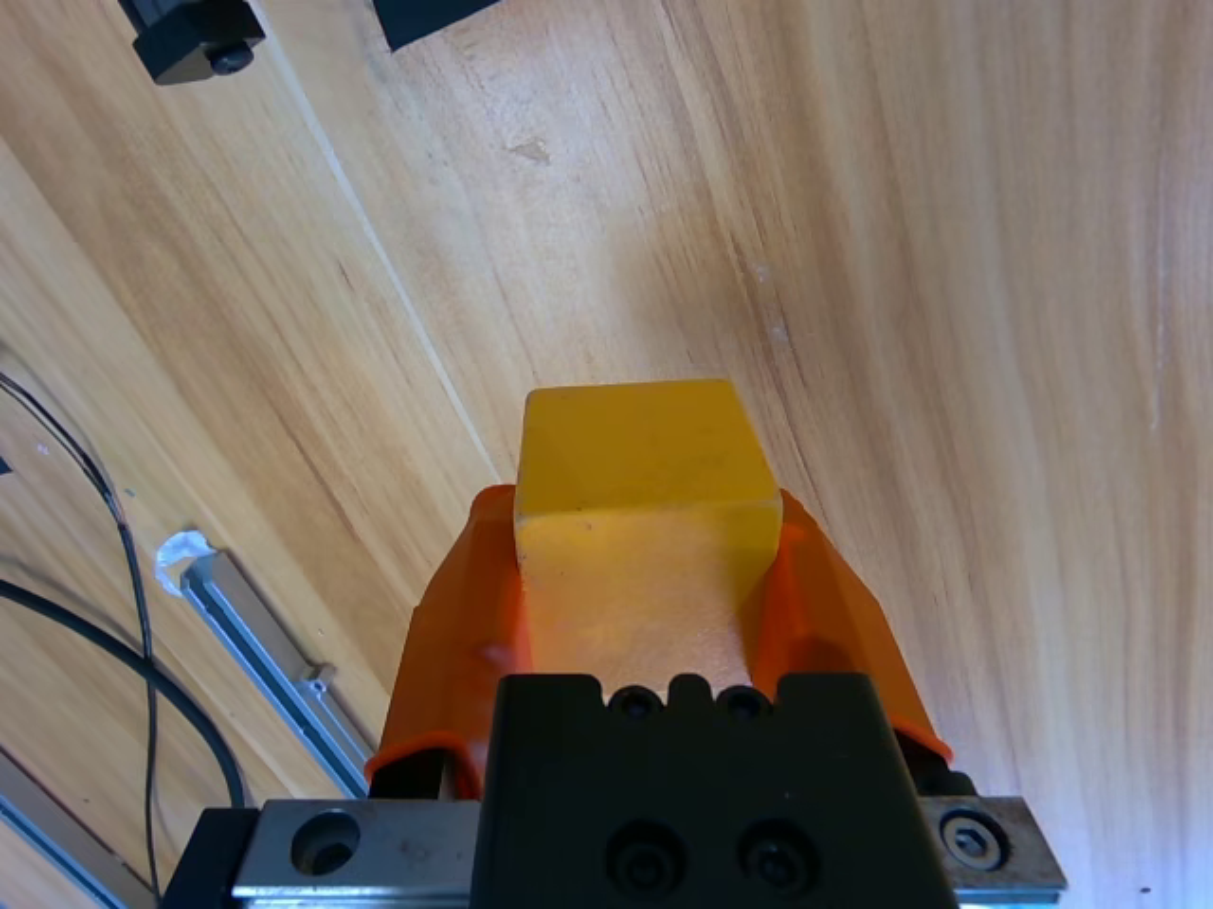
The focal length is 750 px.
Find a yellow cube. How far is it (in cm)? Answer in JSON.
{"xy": [647, 502], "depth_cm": 11.5}
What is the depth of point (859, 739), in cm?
7.5
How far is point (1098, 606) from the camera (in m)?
0.247
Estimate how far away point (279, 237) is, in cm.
21.7
